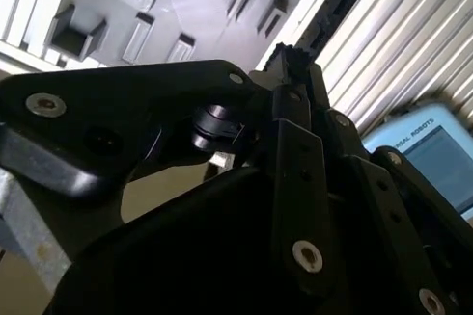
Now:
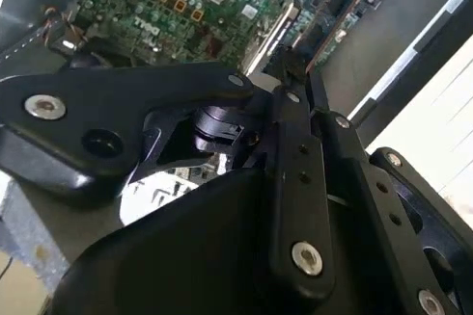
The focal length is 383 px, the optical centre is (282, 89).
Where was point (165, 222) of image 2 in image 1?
on the gripper
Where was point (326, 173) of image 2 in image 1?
on the gripper
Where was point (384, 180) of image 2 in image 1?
on the gripper
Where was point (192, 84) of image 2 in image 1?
on the gripper
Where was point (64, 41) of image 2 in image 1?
out of view
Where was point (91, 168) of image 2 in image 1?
on the gripper
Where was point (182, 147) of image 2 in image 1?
on the gripper
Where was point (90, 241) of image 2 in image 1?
on the gripper
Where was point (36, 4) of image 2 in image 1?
out of view
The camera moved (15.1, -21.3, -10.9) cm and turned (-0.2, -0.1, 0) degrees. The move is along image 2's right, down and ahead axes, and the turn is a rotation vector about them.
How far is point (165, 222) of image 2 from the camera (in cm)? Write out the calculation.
In image 1: it moves with the camera, so can't triangulate
Estimated depth ≈ 6.6 cm
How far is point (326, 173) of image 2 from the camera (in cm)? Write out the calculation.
In image 1: it moves with the camera, so can't triangulate
Estimated depth ≈ 10.7 cm
